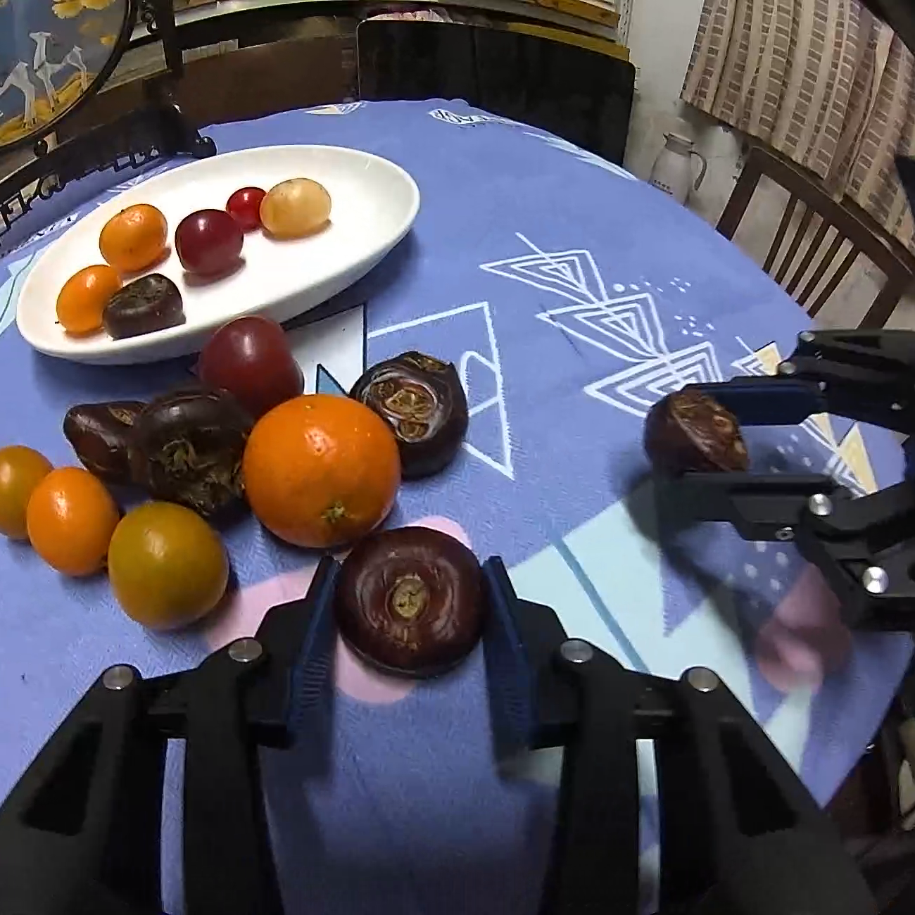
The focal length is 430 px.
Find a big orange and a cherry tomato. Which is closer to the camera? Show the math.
Big orange: at (319, 459), depth ~ 10.4 cm
Cherry tomato: at (210, 239), depth ~ 18.4 cm
Comparison: 10.4 < 18.4
Closer: big orange
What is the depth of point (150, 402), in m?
0.11
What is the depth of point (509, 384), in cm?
17.4
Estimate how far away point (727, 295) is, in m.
0.23
